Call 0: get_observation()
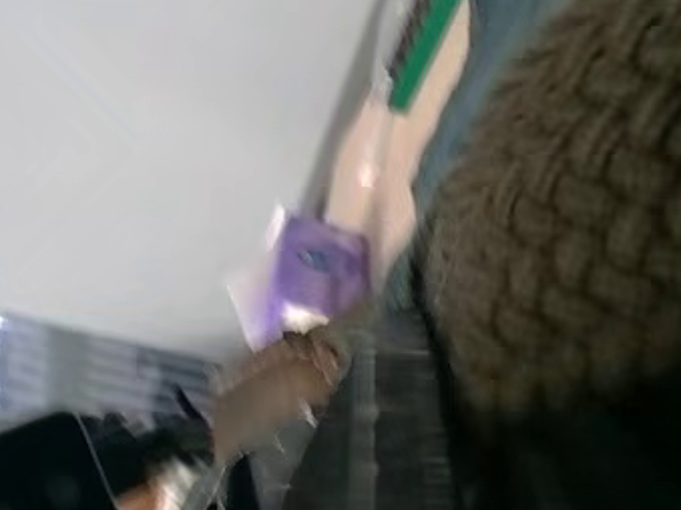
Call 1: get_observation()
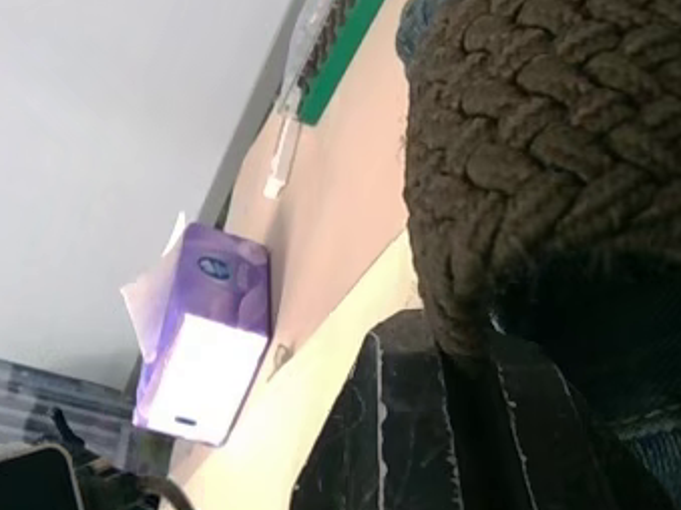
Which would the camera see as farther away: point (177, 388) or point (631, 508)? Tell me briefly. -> Point (177, 388) is deeper.
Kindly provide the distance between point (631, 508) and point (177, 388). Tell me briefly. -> The distance is about 19.3 inches.
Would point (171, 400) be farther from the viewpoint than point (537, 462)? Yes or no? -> Yes.
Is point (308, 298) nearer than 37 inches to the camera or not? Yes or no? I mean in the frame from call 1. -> Yes.
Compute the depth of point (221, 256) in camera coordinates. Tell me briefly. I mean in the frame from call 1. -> I'd say 20.6 inches.
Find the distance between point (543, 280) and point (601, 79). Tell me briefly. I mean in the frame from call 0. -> My estimate is 0.7 inches.
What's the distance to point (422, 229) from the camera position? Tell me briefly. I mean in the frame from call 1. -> It's 2.9 inches away.
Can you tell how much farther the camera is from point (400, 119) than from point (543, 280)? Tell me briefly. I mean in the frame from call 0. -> About 20.4 inches.
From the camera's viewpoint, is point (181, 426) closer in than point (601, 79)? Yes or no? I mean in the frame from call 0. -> No.
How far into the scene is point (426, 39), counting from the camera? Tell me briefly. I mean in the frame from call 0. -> Its depth is about 20.4 inches.
